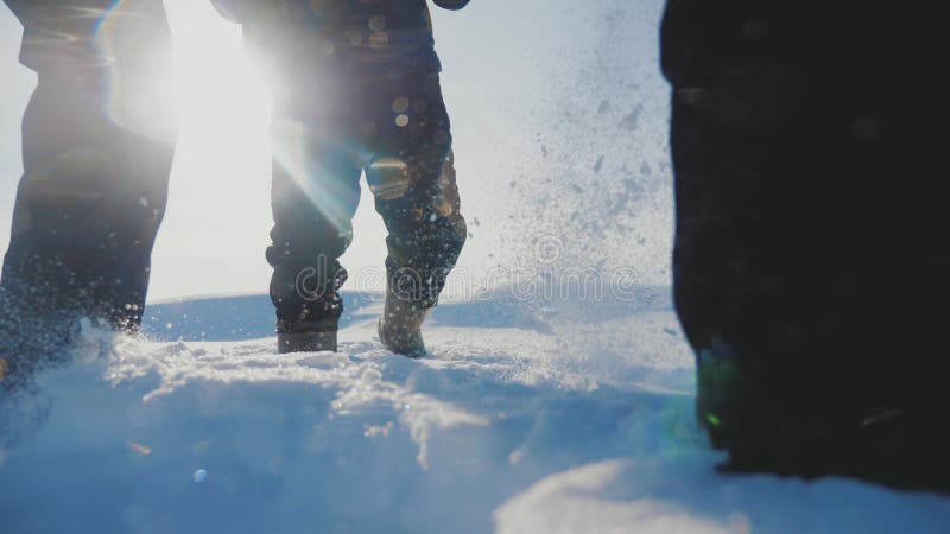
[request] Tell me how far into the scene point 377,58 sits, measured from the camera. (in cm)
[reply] It's roughly 182 centimeters from the lens.
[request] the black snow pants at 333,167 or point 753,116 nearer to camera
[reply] The closer one is point 753,116.
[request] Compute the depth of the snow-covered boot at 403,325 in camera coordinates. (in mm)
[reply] Roughly 1990 millimeters from the viewpoint.
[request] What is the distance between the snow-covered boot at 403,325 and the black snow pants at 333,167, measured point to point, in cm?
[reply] Roughly 47 centimeters.
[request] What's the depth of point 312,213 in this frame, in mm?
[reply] I'd estimate 1884 millimeters.
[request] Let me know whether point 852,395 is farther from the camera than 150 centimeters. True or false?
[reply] false
